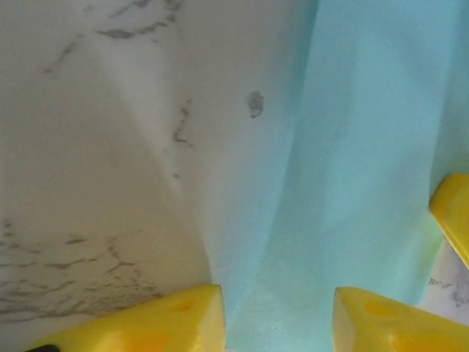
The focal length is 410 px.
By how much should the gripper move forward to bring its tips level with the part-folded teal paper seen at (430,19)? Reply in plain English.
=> Along the tool axis, the part-folded teal paper sits beyond the tool tip by 3.9 cm.
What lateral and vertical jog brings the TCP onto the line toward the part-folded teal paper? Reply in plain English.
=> The gripper is lined up with the part-folded teal paper once it moves 3.6 cm right and 5.8 cm up.
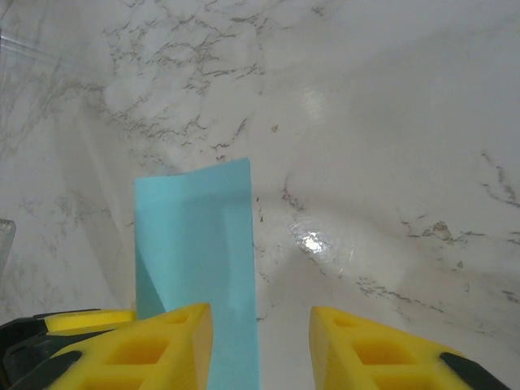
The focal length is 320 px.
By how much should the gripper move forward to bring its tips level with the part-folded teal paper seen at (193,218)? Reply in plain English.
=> Along the tool axis, the part-folded teal paper sits beyond the tool tip by 9.9 cm.
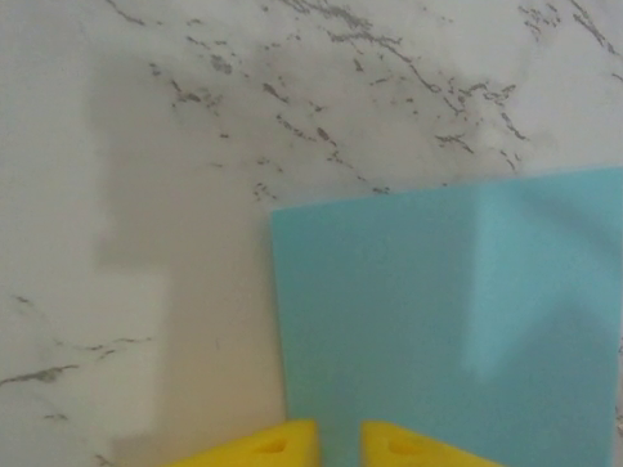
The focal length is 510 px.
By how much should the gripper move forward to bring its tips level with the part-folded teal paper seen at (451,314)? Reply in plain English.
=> Along the tool axis, the part-folded teal paper sits beyond the tool tip by 2.1 cm.
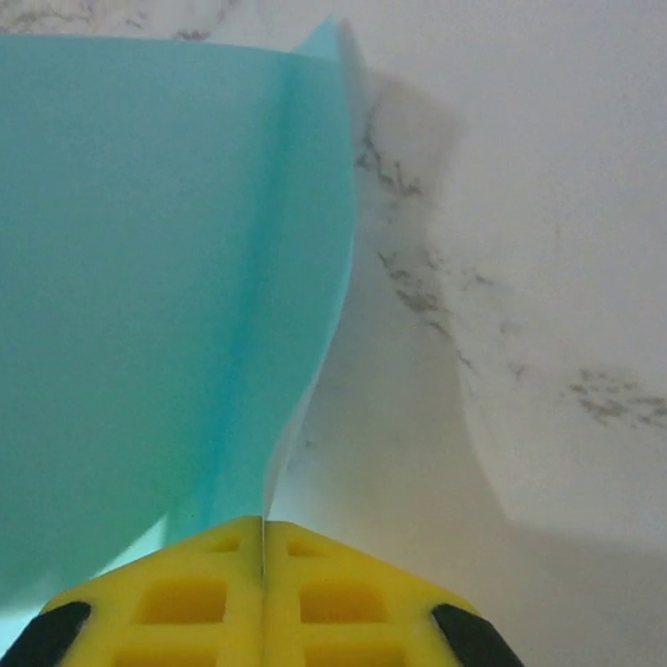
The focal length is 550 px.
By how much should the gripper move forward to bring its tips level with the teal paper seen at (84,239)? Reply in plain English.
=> Along the tool axis, the teal paper sits beyond the tool tip by 2.1 cm.
